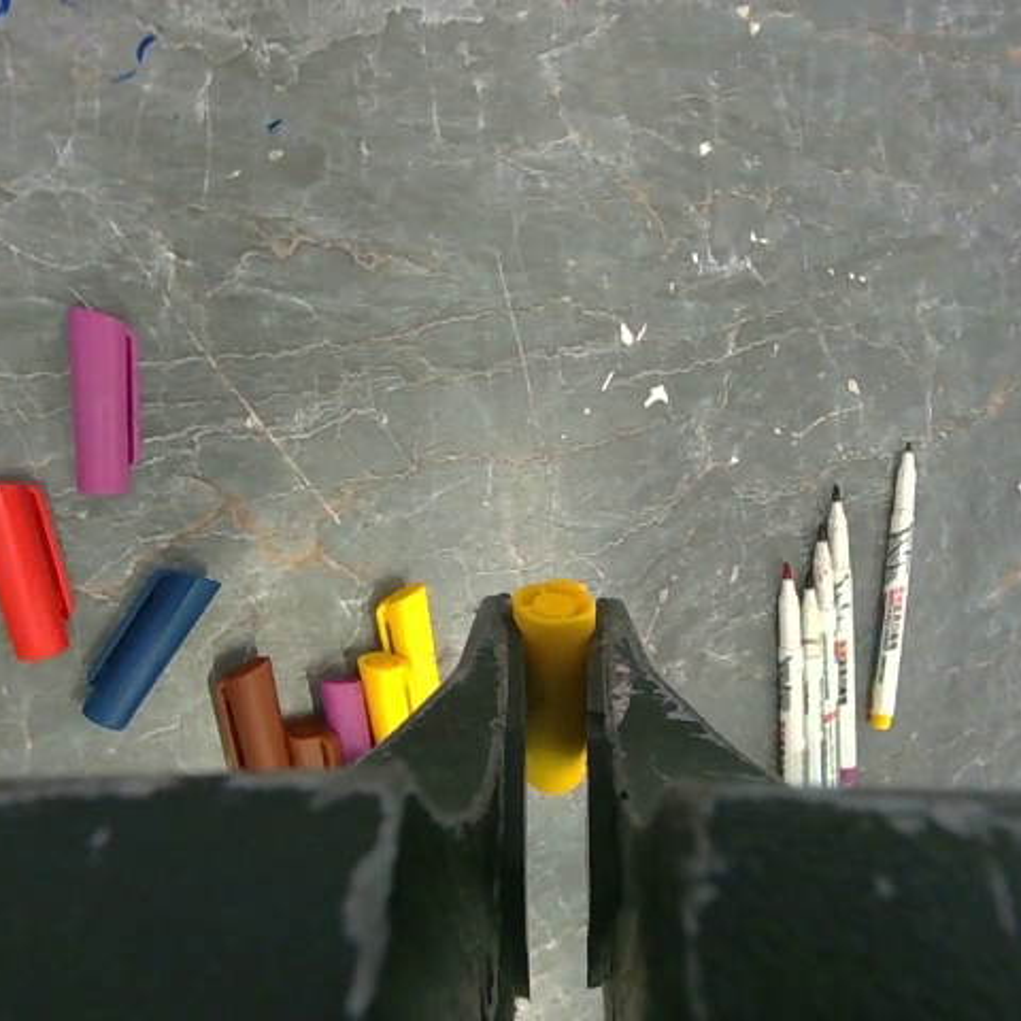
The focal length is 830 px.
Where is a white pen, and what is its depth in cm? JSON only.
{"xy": [905, 498], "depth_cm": 37.8}
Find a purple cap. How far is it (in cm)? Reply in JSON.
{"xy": [105, 356], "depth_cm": 18.6}
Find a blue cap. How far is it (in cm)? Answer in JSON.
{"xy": [171, 605], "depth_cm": 20.0}
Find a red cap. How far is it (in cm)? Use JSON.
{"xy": [11, 511], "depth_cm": 17.8}
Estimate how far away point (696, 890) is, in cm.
4.7
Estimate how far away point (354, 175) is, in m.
0.224
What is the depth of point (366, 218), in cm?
22.7
